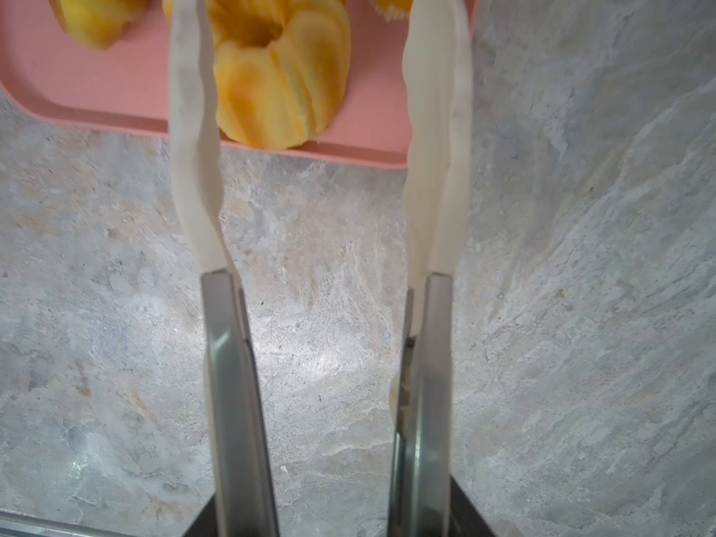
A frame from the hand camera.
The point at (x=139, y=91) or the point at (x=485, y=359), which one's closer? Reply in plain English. Between the point at (x=485, y=359) and the point at (x=139, y=91), the lens is nearest to the point at (x=139, y=91).
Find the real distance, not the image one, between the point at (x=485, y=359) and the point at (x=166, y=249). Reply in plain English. The real-world distance between the point at (x=485, y=359) and the point at (x=166, y=249) is approximately 0.24 m.
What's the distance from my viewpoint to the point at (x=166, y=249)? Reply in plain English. The estimated depth of the point at (x=166, y=249) from the camera is 0.20 m.
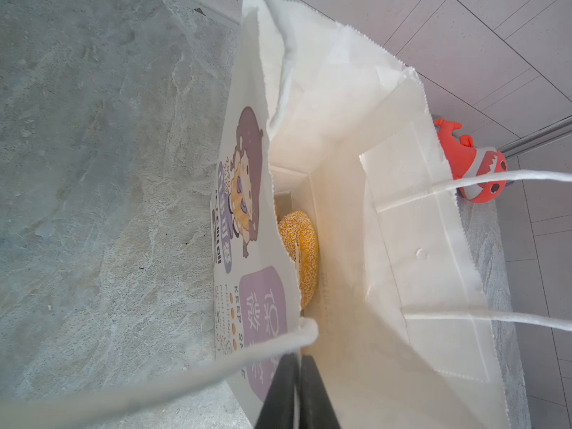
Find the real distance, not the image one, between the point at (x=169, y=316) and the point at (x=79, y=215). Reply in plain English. The real-world distance between the point at (x=169, y=316) and the point at (x=79, y=215) is approximately 0.15 m.
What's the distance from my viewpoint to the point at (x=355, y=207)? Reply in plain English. The estimated depth of the point at (x=355, y=207) from the camera is 0.25 m.
